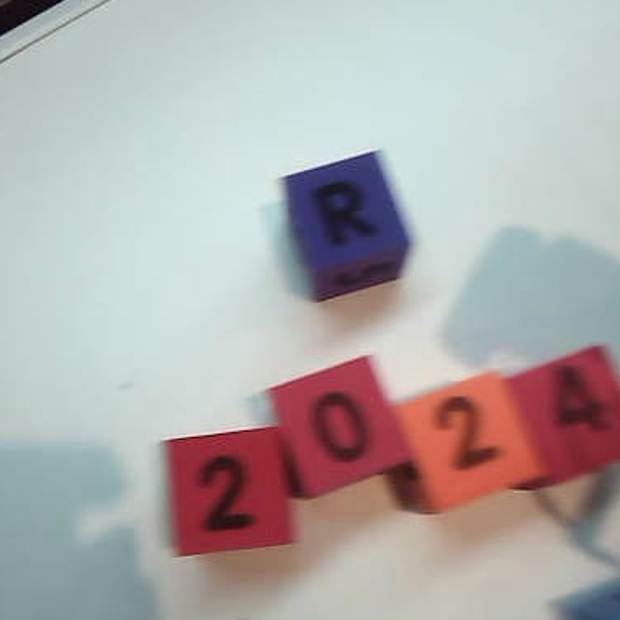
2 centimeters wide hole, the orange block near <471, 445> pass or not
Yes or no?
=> no
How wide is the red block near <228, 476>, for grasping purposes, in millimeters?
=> Side to side, the width of the red block near <228, 476> is about 50 millimeters.
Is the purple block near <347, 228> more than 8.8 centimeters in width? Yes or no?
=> no
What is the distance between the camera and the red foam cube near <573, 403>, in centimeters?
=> Measured from the camera, the red foam cube near <573, 403> is 33.3 centimeters away.
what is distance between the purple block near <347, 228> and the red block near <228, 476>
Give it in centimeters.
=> The purple block near <347, 228> and the red block near <228, 476> are 12.8 centimeters apart.
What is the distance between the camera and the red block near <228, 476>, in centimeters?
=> Measured from the camera, the red block near <228, 476> is 32.1 centimeters away.
